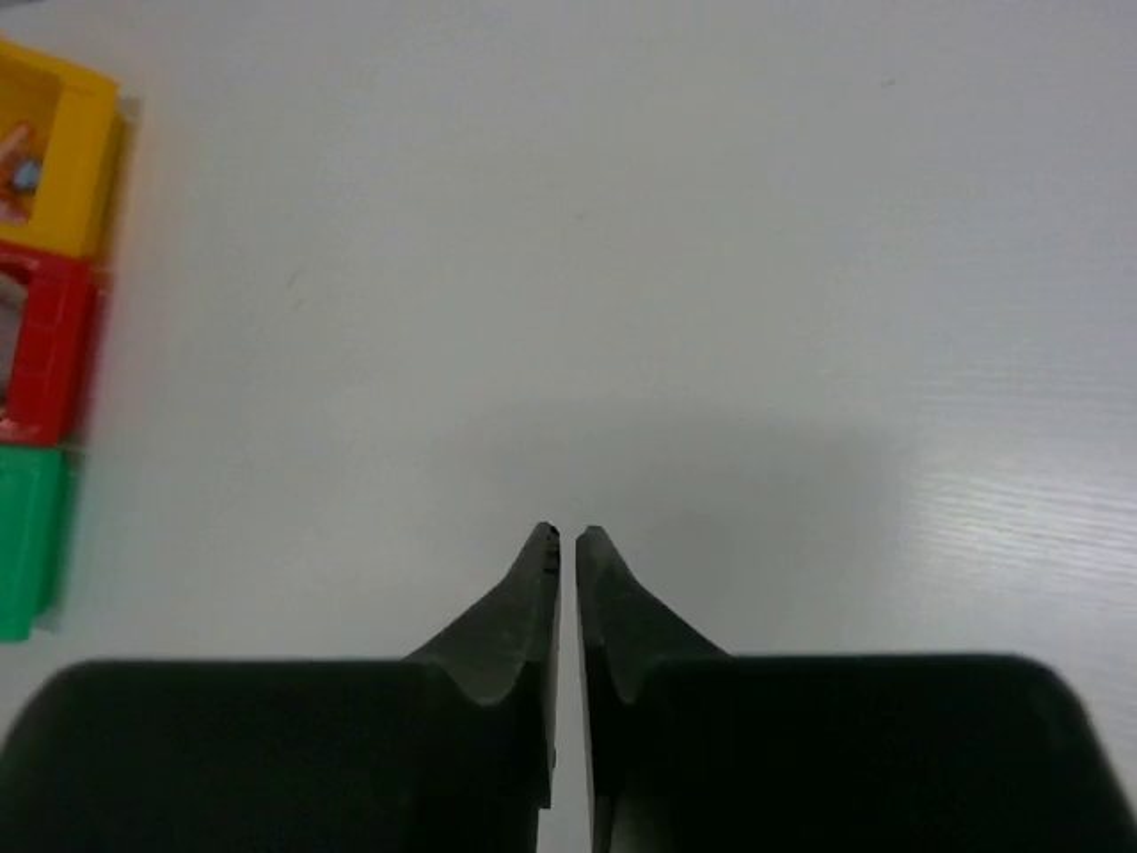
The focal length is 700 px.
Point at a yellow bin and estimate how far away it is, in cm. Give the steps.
Pixel: (61, 125)
Opposite edges: (60, 61), (60, 253)
Apparent size = 253 − 61 = 192 px
True size ≈ 11.8 cm
Distance = focal length × true size ÷ apparent size = 700 × 11.8 ÷ 192 = 43.0 cm
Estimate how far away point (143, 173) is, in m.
0.470
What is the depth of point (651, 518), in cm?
31.3
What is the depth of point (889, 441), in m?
0.279
